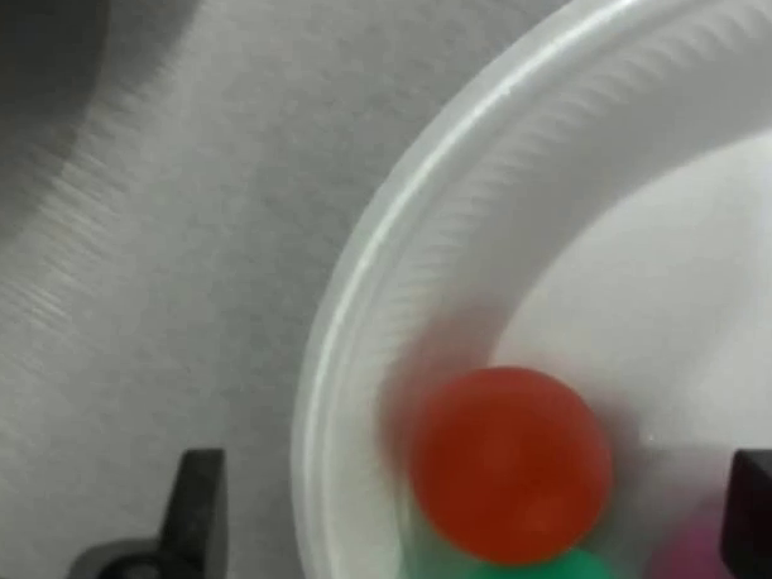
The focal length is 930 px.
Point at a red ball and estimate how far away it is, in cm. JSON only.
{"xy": [509, 464], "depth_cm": 17.5}
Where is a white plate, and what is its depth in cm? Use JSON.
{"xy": [734, 211], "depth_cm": 17.9}
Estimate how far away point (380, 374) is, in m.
0.19
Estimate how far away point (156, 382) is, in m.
0.23
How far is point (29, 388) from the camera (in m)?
0.24
